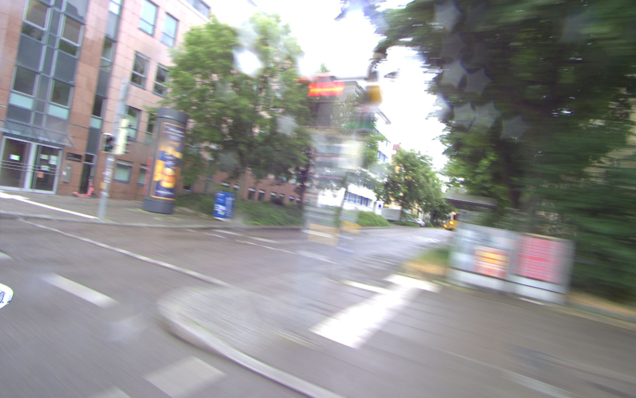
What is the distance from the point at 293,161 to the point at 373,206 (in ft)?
145

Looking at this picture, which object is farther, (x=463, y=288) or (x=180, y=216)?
(x=180, y=216)

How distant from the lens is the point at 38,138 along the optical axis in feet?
52.8

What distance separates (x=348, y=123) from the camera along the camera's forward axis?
345cm

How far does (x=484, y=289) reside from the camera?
7.60 m

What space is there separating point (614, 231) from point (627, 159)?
134 centimetres

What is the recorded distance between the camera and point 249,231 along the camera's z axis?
590 inches

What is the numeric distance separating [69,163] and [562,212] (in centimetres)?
2202

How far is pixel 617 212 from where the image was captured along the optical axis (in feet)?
22.0

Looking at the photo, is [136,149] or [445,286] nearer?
[445,286]

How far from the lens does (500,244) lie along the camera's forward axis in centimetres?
751

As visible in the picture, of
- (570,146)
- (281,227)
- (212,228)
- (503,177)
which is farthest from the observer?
(503,177)

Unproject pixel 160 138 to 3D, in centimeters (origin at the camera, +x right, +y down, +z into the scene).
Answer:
(-750, -314, 1540)

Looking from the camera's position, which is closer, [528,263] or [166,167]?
[528,263]

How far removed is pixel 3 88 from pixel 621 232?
2331 centimetres

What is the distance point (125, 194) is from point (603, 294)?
23.6 m

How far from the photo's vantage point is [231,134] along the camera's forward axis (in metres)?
18.3

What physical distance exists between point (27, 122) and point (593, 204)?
74.8 ft

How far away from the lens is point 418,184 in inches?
2042

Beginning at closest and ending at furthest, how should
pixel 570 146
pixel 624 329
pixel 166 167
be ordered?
pixel 624 329, pixel 570 146, pixel 166 167

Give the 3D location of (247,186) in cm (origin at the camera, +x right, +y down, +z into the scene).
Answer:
(-681, -198, 3118)

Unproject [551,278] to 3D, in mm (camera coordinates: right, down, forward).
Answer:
(4978, 1457, 7029)

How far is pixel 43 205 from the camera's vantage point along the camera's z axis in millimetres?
12591
